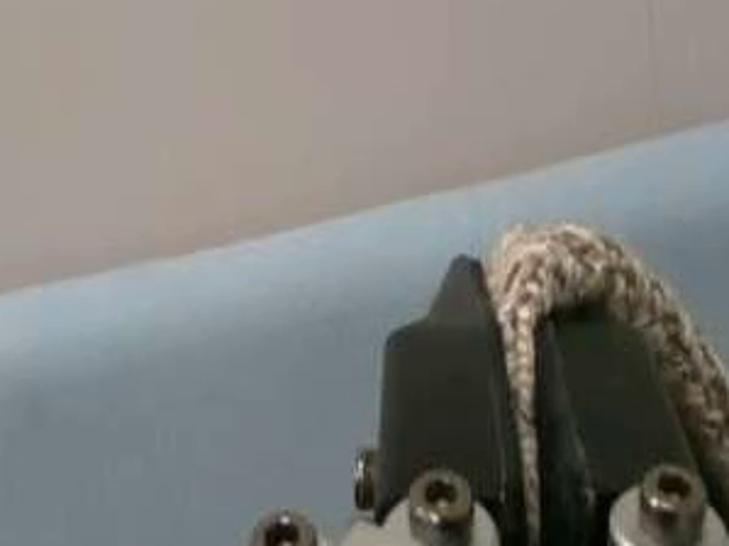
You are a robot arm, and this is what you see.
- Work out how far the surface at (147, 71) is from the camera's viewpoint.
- 732 millimetres
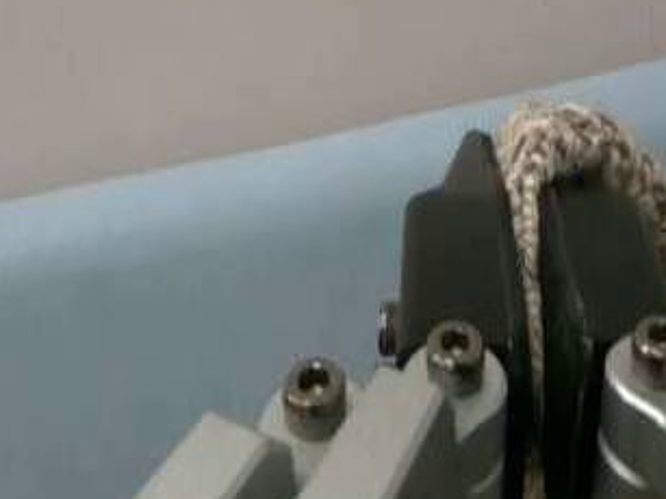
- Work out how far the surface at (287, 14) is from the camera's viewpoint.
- 714 millimetres
